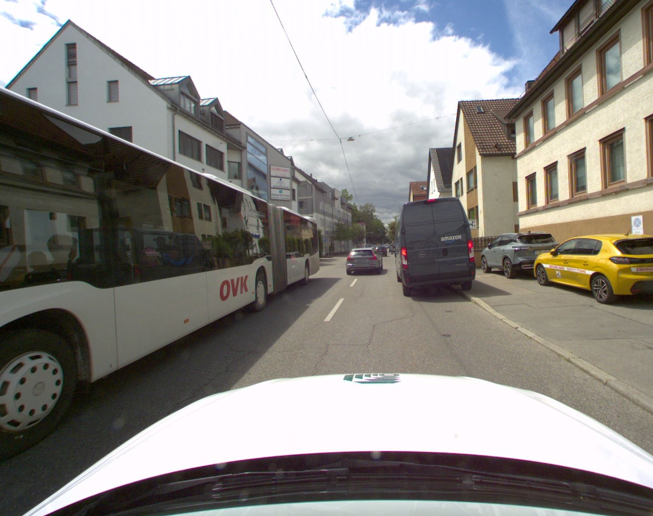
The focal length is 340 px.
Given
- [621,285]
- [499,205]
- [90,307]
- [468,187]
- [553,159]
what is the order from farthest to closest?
[468,187] → [499,205] → [553,159] → [621,285] → [90,307]

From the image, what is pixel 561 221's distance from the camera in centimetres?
1216

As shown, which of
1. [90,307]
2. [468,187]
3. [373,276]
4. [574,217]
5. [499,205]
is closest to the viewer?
[90,307]

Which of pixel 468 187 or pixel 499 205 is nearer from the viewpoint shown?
pixel 499 205

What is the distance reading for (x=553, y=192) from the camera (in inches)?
517

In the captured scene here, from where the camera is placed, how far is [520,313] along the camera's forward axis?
652 centimetres

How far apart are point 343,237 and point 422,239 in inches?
2119

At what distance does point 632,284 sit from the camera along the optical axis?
20.2 feet

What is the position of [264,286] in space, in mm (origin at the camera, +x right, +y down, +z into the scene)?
(-1546, 702, 9189)

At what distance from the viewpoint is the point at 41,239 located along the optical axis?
3.41 m

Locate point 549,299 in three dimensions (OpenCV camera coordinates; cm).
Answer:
(522, 95, 741)

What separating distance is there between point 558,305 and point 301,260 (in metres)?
9.02

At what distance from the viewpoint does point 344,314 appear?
759 cm

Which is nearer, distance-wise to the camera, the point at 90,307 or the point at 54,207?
the point at 54,207

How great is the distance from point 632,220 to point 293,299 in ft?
32.5

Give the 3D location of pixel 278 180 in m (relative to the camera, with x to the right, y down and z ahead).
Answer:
(-4.31, -7.27, 32.95)

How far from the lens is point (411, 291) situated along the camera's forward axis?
9.98m

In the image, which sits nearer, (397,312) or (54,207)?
(54,207)

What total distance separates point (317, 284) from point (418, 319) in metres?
7.79

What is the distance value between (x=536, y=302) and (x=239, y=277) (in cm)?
658

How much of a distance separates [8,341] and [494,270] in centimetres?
1507

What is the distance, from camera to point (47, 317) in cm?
317

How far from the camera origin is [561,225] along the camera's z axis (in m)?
12.2
